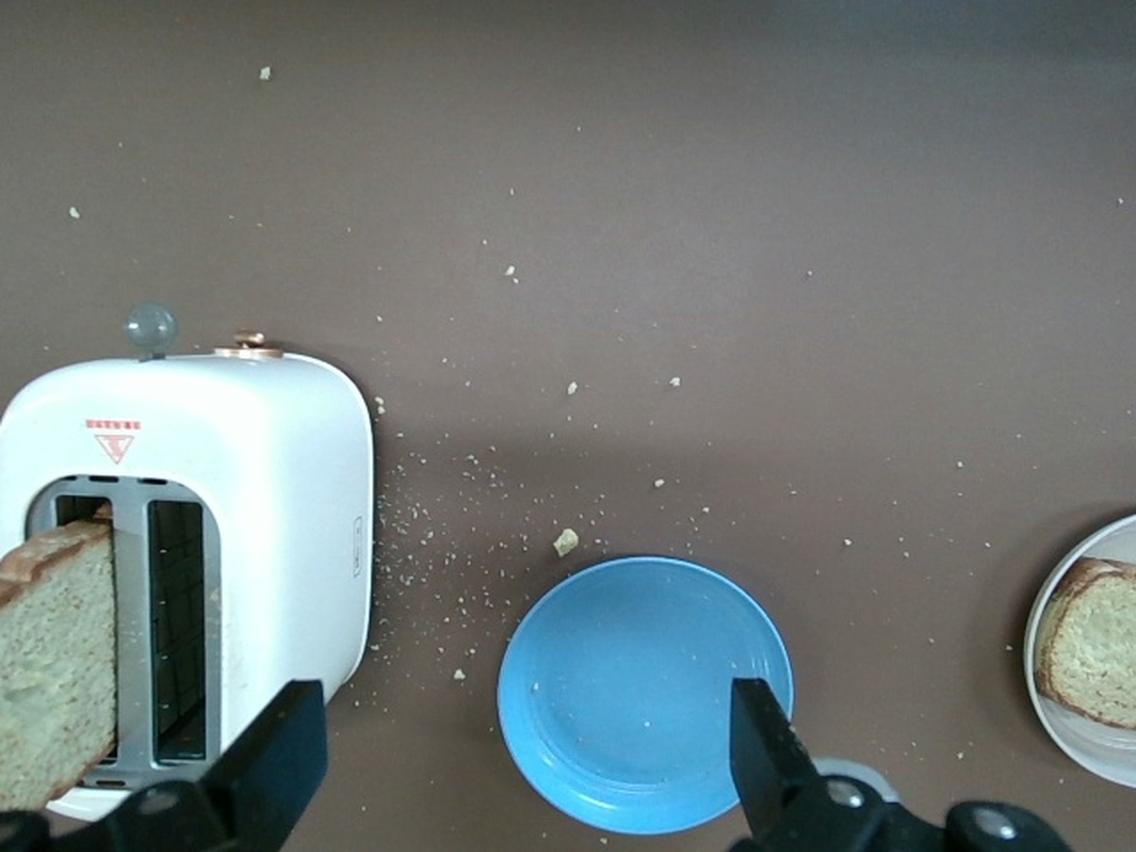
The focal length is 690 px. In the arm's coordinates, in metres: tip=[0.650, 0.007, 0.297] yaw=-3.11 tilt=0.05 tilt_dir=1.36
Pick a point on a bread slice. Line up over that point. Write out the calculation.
Bread slice: at (57, 577)
Spot straight below the gripper: (565, 463)
Error right in the image: about -0.201 m
Error up in the image: about -0.009 m
Image right, in the arm's axes = (cos(yaw), sin(yaw)) = (cos(-3.11), sin(-3.11)) = (-1.000, -0.032)
Image up, in the arm's axes = (-sin(yaw), cos(yaw)) = (0.032, -1.000)
Move = error right * image right + error up * image up = -0.201 * (-1.000, -0.032) + (-0.009) * (0.032, -1.000) = (0.201, 0.015) m
New position = tip + move = (0.650, 0.007) + (0.201, 0.015) = (0.851, 0.022) m
Length of the move = sqrt(0.201^2 + 0.015^2) = 0.202 m
Lined up already (within 0.02 m)? 0.202 >= 0.02, so no
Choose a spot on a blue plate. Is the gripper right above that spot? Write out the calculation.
Blue plate: at (622, 666)
Spot straight below the gripper: (565, 463)
Error right in the image: about 0.037 m
Error up in the image: about -0.142 m
Image right, in the arm's axes = (cos(yaw), sin(yaw)) = (cos(-3.11), sin(-3.11)) = (-1.000, -0.032)
Image up, in the arm's axes = (-sin(yaw), cos(yaw)) = (0.032, -1.000)
Move = error right * image right + error up * image up = 0.037 * (-1.000, -0.032) + (-0.142) * (0.032, -1.000) = (-0.042, 0.141) m
New position = tip + move = (0.650, 0.007) + (-0.042, 0.141) = (0.608, 0.148) m
Length of the move = sqrt((-0.042)^2 + 0.141^2) = 0.147 m
Lined up (within 0.02 m)? 0.147 >= 0.02, so no
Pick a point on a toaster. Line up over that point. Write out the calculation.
Toaster: at (231, 457)
Spot straight below the gripper: (565, 463)
Error right in the image: about -0.142 m
Error up in the image: about 0.035 m
Image right, in the arm's axes = (cos(yaw), sin(yaw)) = (cos(-3.11), sin(-3.11)) = (-1.000, -0.032)
Image up, in the arm's axes = (-sin(yaw), cos(yaw)) = (0.032, -1.000)
Move = error right * image right + error up * image up = -0.142 * (-1.000, -0.032) + 0.035 * (0.032, -1.000) = (0.143, -0.030) m
New position = tip + move = (0.650, 0.007) + (0.143, -0.030) = (0.793, -0.023) m
Length of the move = sqrt(0.143^2 + (-0.030)^2) = 0.146 m
Lined up already (within 0.02 m)? 0.146 >= 0.02, so no
